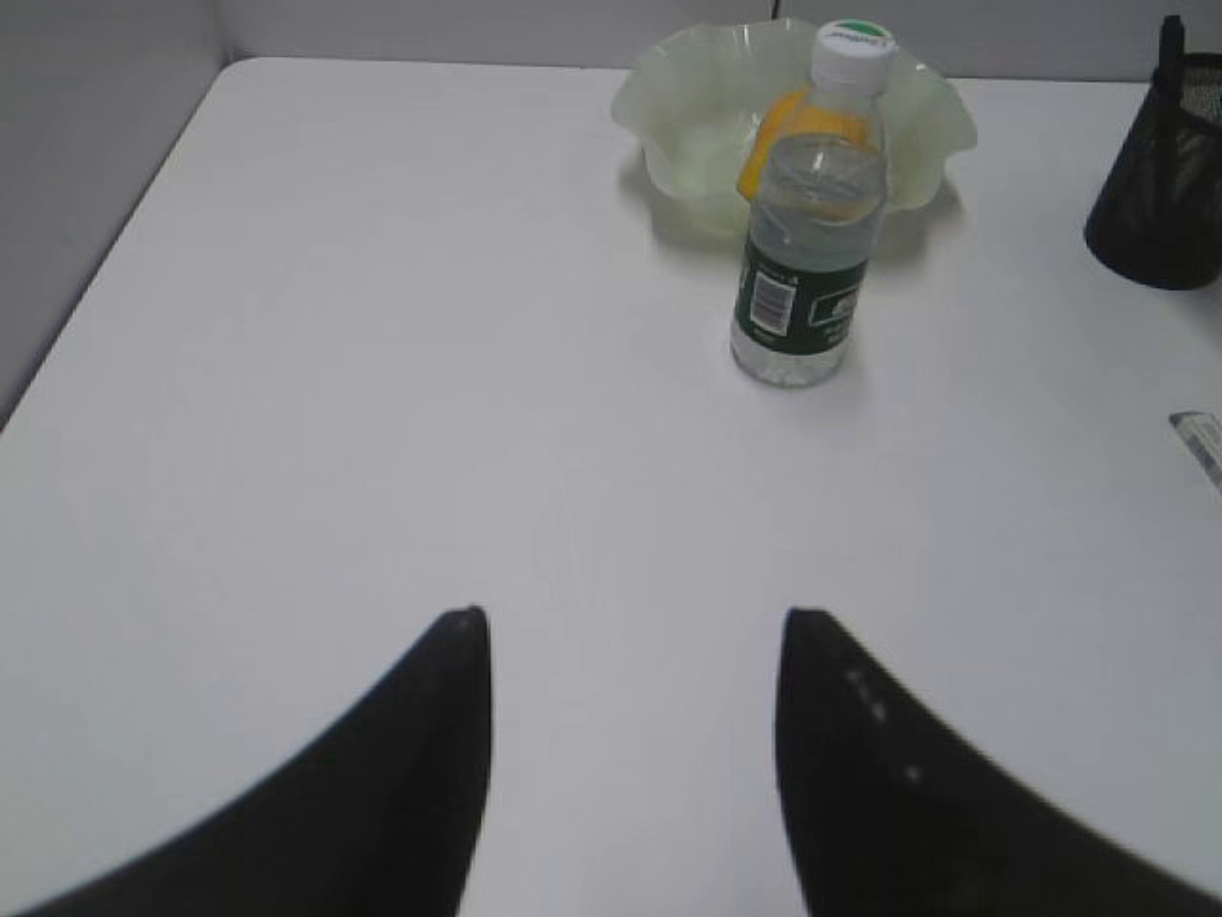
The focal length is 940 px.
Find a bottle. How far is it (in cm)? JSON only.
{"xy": [816, 209], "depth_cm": 40.2}
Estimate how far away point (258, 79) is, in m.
0.669
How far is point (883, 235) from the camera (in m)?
0.563
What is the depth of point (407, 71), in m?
0.679
